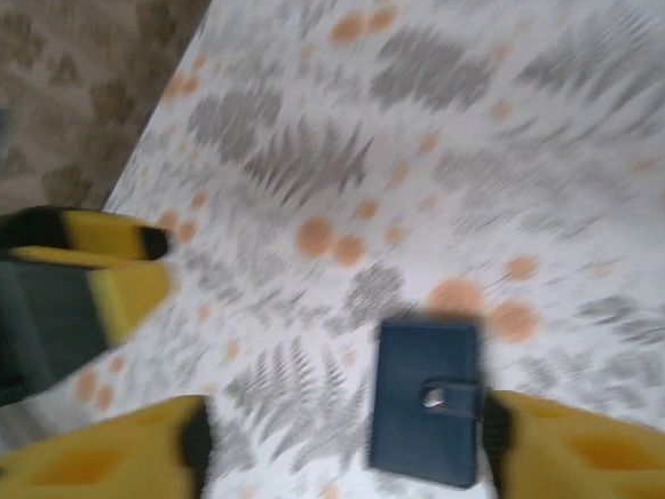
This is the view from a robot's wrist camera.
more distant of the card holder located at (426, 401) / point (208, 151): point (208, 151)
3D dist the card holder located at (426, 401) to point (42, 477): 265 mm
point (650, 37) z distance from camera: 313 mm
distance camera to point (493, 184): 341 mm
point (42, 477) observed depth: 65 mm
depth at point (397, 489): 310 mm
point (255, 387) camera range: 396 mm
3D dist point (397, 489) to point (208, 151): 411 mm
